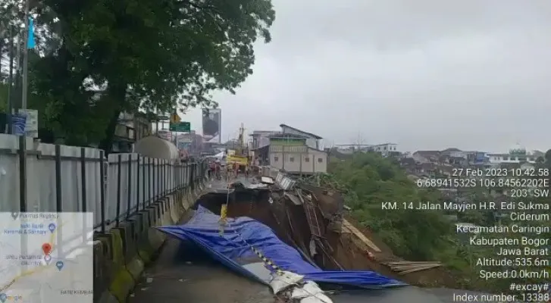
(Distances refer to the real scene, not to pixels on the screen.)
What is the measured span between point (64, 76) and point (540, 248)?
43.2 ft

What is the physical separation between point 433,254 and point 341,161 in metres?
33.6

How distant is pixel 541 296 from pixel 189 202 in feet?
61.0

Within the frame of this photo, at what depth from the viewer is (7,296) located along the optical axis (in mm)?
4609

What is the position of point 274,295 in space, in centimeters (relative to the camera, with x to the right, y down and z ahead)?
(-1, 229, 858)

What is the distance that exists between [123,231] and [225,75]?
11.7 metres

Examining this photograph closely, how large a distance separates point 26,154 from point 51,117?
35.8 feet

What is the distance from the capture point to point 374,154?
5106cm

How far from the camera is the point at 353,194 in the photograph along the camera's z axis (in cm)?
3122

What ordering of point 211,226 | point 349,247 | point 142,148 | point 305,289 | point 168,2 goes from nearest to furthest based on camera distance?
point 305,289 < point 211,226 < point 168,2 < point 349,247 < point 142,148

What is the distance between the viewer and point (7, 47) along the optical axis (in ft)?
59.1

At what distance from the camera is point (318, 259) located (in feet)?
69.1

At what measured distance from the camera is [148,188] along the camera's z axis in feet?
43.4

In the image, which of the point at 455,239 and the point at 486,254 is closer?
the point at 486,254

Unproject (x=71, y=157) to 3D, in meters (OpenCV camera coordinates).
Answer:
(-2.44, 0.07, 6.45)

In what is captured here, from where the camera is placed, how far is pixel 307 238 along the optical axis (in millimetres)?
22312

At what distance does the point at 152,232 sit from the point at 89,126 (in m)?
4.89

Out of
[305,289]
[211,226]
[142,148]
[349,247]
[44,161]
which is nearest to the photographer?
[44,161]

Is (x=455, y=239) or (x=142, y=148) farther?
(x=142, y=148)

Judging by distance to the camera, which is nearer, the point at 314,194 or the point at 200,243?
the point at 200,243

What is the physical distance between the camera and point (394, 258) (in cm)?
2005

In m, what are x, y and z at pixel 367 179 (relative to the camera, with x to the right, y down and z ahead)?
(5.96, 1.83, 34.81)

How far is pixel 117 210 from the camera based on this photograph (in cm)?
920
